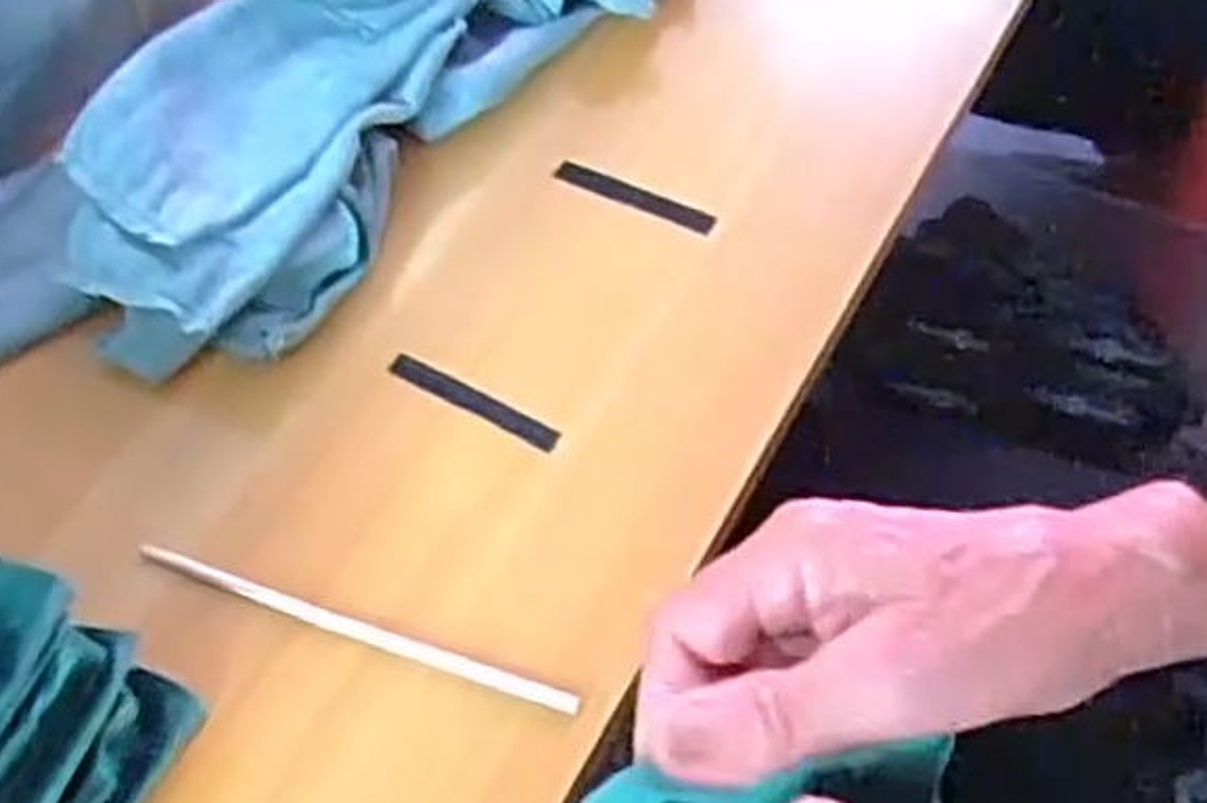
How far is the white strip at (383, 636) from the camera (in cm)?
43.2
